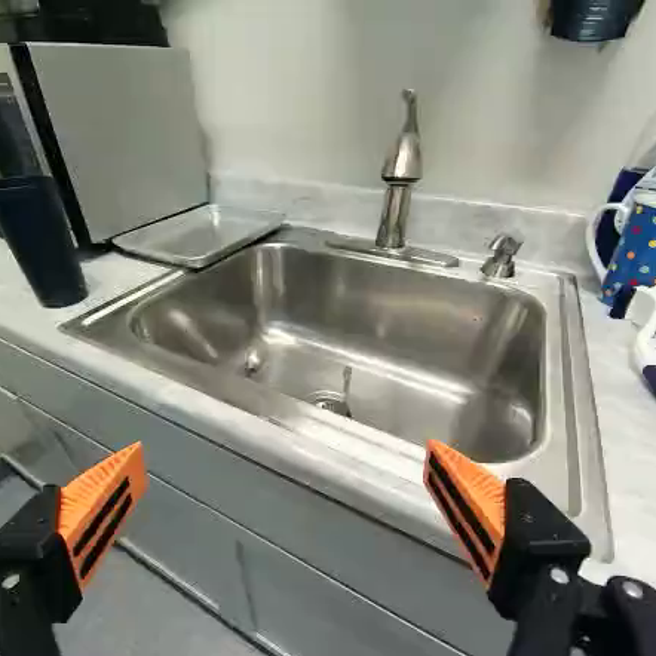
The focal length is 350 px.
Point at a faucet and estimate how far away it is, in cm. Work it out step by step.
Location: (503, 245)
Edges: (496, 277), (507, 234)
Size in the image = √((507 − 496)² + (277 − 234)²) = 44 px
Physical size ≈ 7.0 cm
Depth = focal length × physical size ÷ size in the image = 350 × 7.0 ÷ 44 = 55.7 cm
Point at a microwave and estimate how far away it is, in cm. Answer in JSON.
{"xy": [95, 117], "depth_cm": 58.0}
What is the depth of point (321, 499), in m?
0.327
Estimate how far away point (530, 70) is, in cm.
52.3
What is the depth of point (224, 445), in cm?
36.7
